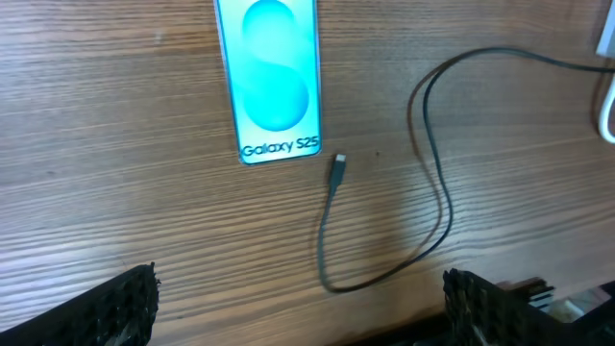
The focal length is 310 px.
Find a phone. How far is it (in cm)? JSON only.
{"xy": [267, 32], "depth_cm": 22.2}
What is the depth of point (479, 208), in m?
0.366
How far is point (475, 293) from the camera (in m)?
0.085
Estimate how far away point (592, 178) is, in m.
0.408
